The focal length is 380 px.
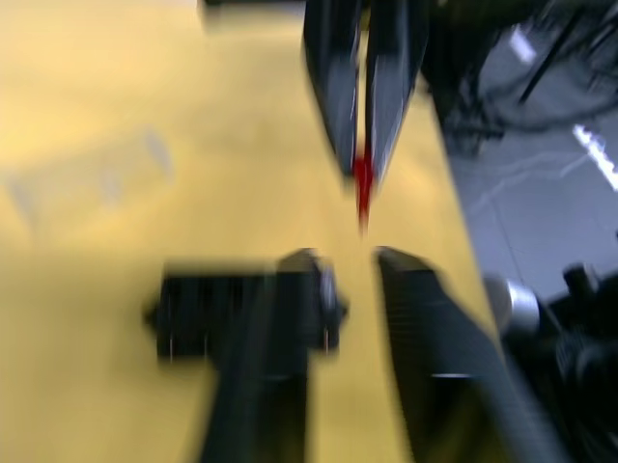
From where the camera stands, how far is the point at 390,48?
102mm

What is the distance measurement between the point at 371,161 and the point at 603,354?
1.113ft

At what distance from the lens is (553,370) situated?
318mm

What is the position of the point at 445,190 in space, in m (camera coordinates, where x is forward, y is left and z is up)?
(0.316, -0.115, 0.032)

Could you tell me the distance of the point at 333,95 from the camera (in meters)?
0.100

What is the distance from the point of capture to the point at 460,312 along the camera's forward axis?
0.071 metres

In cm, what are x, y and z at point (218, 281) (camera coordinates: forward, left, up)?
(19.0, 4.5, -2.6)

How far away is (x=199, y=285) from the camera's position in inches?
7.39

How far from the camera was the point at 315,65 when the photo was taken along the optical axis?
10.4cm

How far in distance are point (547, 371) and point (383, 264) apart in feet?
1.044

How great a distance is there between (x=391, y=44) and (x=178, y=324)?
149 mm

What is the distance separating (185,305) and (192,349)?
0.070 feet

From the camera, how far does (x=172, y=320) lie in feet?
0.590

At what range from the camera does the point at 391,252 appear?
0.104 meters

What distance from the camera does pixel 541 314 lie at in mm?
374

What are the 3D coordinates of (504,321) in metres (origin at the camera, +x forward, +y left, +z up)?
(0.376, -0.198, -0.094)
